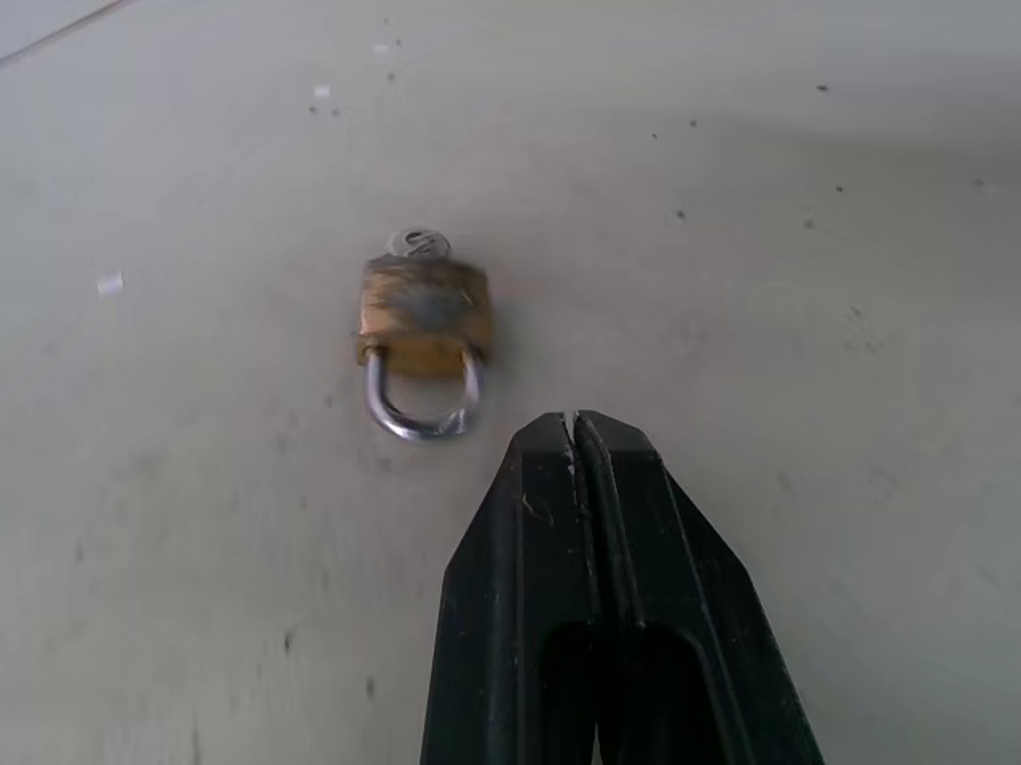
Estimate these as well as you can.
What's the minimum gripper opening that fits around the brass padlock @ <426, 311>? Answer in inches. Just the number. 0.9
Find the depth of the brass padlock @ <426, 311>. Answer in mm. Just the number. 110
